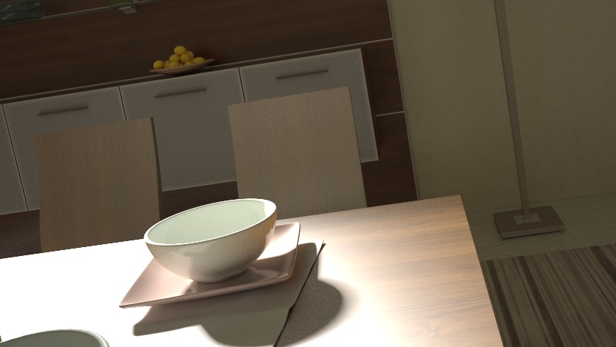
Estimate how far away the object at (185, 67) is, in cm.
342.2
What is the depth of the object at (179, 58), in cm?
340.9
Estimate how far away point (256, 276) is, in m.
1.17
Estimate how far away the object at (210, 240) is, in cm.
117.7
